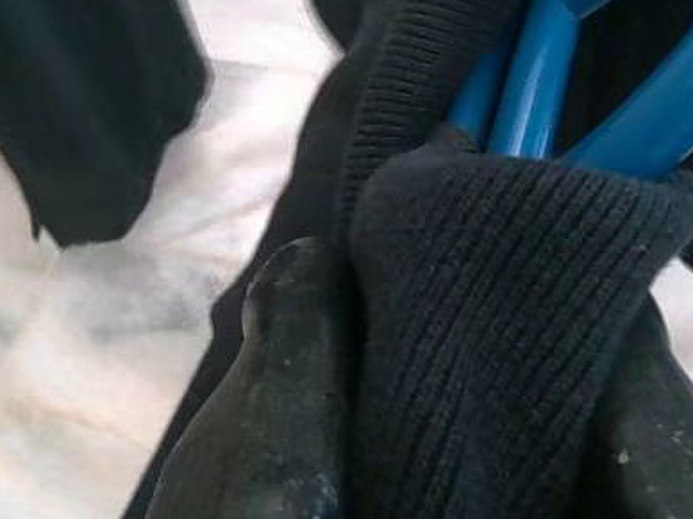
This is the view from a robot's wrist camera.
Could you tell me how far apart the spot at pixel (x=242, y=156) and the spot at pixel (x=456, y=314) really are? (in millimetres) 872
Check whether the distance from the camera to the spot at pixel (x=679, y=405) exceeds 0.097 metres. no
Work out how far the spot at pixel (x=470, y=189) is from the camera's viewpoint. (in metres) 0.063
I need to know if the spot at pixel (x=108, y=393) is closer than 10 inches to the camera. no
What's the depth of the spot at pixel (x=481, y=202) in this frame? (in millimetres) 63
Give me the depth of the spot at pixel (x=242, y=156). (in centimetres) 91.1
